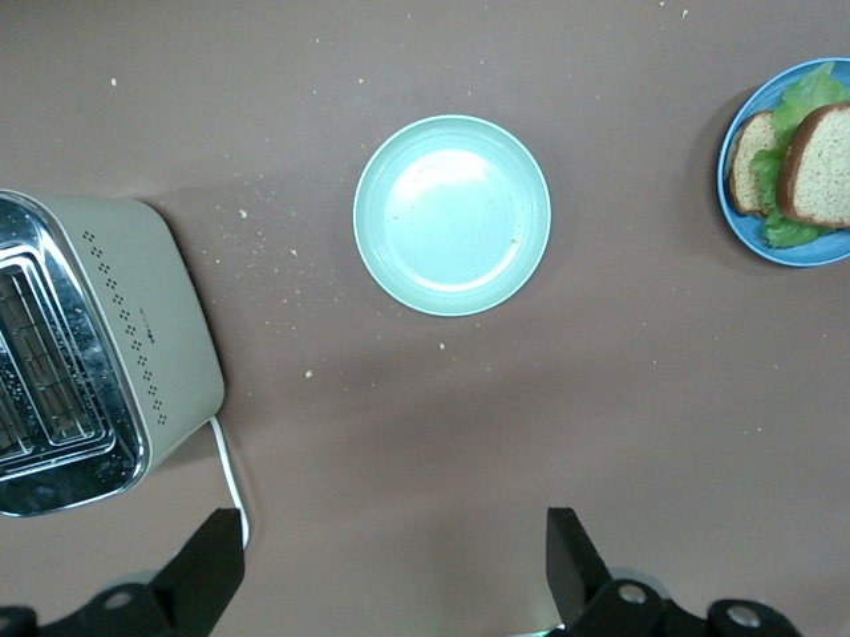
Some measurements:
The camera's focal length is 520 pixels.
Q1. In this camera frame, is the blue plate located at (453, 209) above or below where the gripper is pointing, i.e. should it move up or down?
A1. Up

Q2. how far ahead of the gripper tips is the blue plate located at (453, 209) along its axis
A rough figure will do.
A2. 38 cm

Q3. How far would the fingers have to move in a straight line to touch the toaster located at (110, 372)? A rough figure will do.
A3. 32 cm

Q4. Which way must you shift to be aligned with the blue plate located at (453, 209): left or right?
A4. Right

